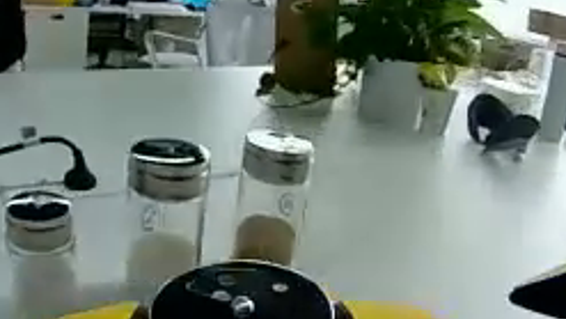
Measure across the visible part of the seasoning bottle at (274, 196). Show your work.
Real span: about 5.0 cm
Edge pixels: (239, 192), (305, 201)
Span in pixels = sqrt((305 - 239)^2 + (201 - 192)^2) = 67 px
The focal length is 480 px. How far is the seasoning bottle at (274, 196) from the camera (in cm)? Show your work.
Depth = focal length * real span / span in pixels = 480 * 5.0 / 67 = 35.8 cm
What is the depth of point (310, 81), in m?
1.087
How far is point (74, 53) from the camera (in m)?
2.725
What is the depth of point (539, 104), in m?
1.023
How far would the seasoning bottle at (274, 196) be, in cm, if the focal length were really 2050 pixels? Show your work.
Depth = focal length * real span / span in pixels = 2050 * 5.0 / 67 = 153.0 cm
